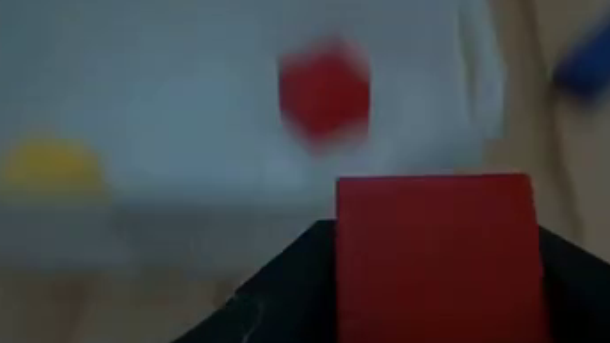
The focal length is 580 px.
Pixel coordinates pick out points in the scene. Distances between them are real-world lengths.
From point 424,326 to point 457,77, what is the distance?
0.769 ft

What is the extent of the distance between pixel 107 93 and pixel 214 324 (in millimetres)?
231

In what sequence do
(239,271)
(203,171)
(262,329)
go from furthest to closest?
(203,171)
(239,271)
(262,329)

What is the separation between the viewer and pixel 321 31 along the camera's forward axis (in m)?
0.266

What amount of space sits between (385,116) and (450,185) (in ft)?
0.630

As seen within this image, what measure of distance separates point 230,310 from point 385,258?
0.022 meters

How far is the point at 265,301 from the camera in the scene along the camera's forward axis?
74mm

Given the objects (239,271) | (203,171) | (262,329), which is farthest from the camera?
(203,171)

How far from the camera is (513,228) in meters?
0.080

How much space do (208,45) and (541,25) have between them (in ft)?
0.617

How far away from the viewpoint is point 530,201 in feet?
0.266

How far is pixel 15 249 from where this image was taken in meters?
0.221

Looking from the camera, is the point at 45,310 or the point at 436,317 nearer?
the point at 436,317

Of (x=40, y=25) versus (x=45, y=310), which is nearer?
(x=45, y=310)

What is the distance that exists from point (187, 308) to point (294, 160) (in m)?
0.077

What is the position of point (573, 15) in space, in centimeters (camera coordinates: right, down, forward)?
(16.0, -9.3, 32.2)

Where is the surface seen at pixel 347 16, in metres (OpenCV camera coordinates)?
(0.020, -0.071, 0.260)

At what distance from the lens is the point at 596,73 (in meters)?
0.271

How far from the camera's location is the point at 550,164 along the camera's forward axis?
0.249m

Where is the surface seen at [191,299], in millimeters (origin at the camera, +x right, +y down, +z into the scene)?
(-40, 46, 217)

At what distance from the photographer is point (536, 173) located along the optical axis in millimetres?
246

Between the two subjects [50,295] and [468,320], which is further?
[50,295]

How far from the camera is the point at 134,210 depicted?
0.583 ft
